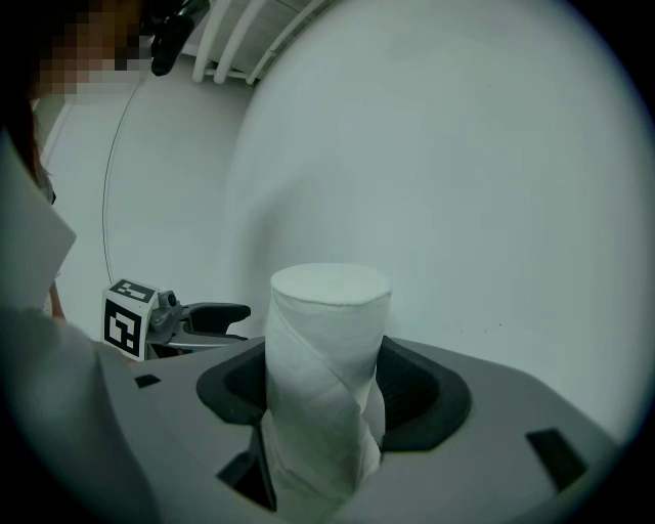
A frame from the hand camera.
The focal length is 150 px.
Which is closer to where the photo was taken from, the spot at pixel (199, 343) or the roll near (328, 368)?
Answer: The roll near (328, 368)
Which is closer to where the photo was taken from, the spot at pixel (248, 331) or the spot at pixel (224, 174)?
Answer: The spot at pixel (248, 331)
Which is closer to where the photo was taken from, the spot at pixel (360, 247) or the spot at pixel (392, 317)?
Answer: The spot at pixel (392, 317)
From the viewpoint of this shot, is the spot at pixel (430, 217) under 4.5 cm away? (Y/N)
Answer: N
